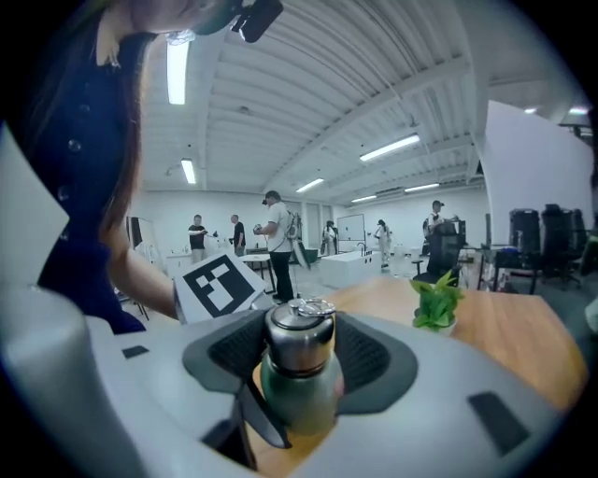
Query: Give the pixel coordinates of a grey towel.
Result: not in view
